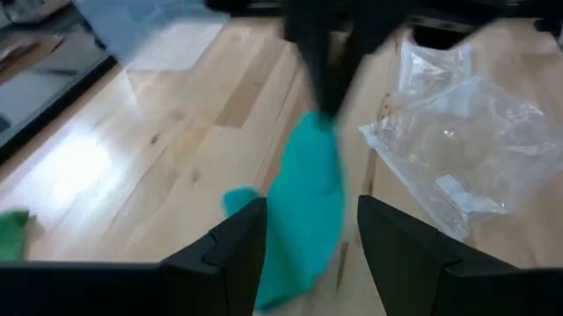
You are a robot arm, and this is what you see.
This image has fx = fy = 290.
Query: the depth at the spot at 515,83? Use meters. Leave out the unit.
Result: 0.37
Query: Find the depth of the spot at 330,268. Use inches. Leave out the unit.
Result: 10
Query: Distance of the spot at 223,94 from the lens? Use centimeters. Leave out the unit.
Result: 44
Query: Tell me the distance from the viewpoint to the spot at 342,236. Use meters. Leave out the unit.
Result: 0.27
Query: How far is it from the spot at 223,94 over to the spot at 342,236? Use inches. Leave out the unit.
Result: 11
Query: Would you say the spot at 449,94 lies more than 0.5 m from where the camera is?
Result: No.
